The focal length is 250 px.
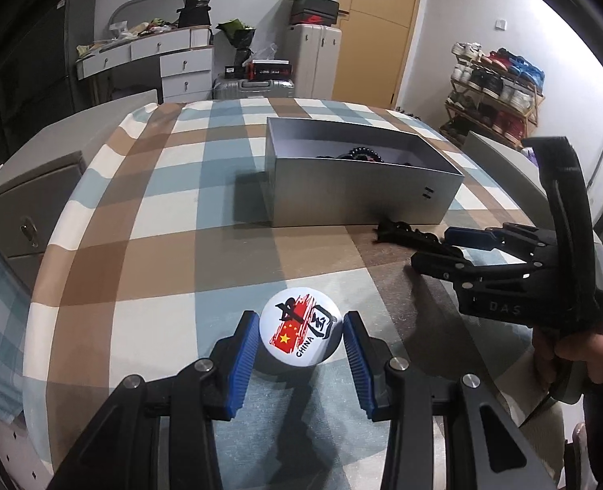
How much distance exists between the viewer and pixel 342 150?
26.4 centimetres

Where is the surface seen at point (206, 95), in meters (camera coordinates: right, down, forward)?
(-0.617, -0.990, 1.336)

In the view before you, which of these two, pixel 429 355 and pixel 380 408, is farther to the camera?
pixel 429 355

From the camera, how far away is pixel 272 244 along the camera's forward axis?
0.193 meters

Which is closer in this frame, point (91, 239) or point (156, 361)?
point (156, 361)

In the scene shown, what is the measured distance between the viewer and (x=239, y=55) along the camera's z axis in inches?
55.54

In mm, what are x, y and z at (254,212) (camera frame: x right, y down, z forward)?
(-42, -29, 218)

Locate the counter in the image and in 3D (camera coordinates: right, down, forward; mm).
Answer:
(159,255), at (-111, 7, 172)

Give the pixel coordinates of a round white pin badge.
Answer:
[299, 330]

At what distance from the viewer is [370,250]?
0.660 feet

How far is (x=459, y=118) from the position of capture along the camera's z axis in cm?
139.1

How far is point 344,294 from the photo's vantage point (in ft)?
0.553

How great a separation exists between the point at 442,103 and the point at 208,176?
88.54 inches

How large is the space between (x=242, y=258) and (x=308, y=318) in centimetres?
8.2

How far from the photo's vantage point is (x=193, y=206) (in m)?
0.216

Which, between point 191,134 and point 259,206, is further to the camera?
point 191,134

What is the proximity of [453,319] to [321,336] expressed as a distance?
4.66 inches

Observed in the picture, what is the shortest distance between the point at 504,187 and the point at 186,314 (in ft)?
2.001

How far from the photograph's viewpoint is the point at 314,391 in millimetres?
120
